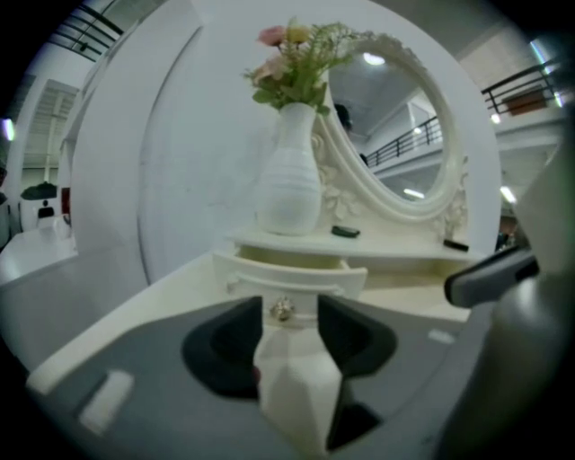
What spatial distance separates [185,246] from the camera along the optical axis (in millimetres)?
348

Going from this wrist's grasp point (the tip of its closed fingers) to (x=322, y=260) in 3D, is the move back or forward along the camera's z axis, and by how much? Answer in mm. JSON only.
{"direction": "forward", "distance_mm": 61}

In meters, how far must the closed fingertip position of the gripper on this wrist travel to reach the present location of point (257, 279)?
0.041

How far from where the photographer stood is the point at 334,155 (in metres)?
0.249

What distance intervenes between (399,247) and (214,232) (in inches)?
16.58

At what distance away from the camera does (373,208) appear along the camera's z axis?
0.270 metres

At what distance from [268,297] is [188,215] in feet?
1.139

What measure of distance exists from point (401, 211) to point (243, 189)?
380 millimetres

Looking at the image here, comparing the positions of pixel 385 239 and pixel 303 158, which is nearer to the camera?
pixel 303 158

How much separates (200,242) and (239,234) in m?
0.251

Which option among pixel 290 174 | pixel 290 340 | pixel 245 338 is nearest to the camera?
pixel 245 338

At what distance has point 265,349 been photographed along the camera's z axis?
0.106m

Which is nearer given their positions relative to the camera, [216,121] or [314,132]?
[314,132]

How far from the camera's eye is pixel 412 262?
261 millimetres

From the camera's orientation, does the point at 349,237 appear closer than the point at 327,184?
Yes

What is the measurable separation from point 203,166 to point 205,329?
0.387 m

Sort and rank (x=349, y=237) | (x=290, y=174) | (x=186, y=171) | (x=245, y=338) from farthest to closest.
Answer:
(x=186, y=171), (x=349, y=237), (x=290, y=174), (x=245, y=338)

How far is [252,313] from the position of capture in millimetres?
76

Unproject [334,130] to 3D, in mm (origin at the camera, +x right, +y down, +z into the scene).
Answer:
(95, -204, 234)

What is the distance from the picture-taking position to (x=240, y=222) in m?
0.325

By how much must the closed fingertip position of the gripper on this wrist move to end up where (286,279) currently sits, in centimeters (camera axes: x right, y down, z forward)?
(-1.0, -0.6, 1.3)

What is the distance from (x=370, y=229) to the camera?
0.283 meters

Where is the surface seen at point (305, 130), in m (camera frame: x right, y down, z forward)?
(0.026, -0.148, 0.175)

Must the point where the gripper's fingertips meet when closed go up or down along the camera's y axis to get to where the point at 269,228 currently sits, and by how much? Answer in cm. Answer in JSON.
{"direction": "up", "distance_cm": 5.5}

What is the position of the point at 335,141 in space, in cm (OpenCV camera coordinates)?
(9.6, -18.1, 23.9)

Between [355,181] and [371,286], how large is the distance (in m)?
0.212

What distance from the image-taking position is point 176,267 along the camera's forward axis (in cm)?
36.5
